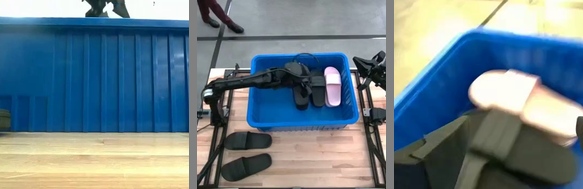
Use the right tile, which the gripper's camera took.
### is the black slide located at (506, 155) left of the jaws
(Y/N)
Y

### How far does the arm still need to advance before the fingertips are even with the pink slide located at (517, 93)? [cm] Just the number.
22.7

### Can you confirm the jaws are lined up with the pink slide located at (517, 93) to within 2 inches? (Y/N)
N

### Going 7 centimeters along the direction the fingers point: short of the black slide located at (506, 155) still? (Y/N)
Y

